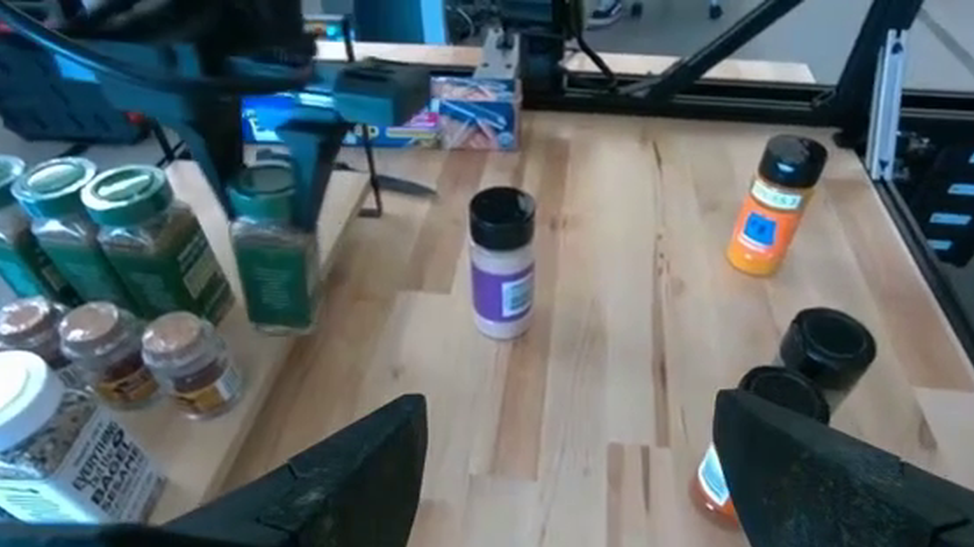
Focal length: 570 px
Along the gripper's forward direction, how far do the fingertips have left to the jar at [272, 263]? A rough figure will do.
Roughly 22 centimetres.
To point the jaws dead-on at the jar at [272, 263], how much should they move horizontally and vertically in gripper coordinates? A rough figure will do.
Go 15 centimetres to the left and 3 centimetres down.
